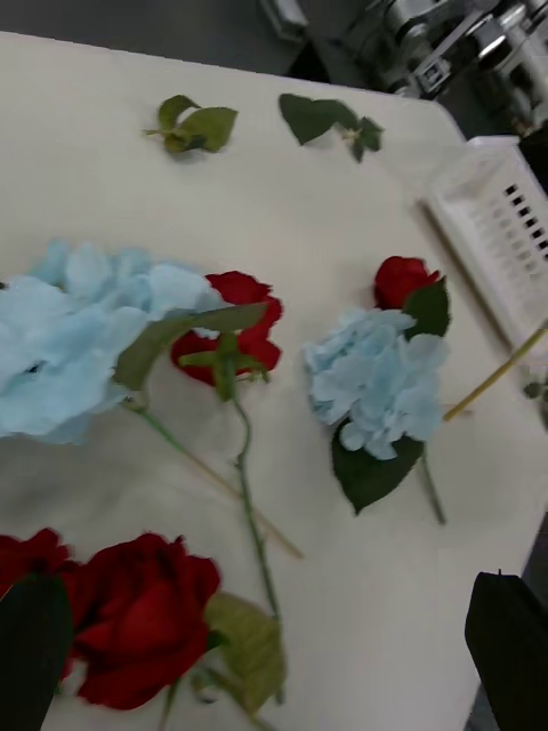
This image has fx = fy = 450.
The range from the camera to the point at <523, 444> is 65.8 centimetres.
The camera sees the point at <308, 199> at a depth of 55.7 centimetres.
The distance of the point at <74, 540> from the point at <523, 444> is about 62.7 centimetres.
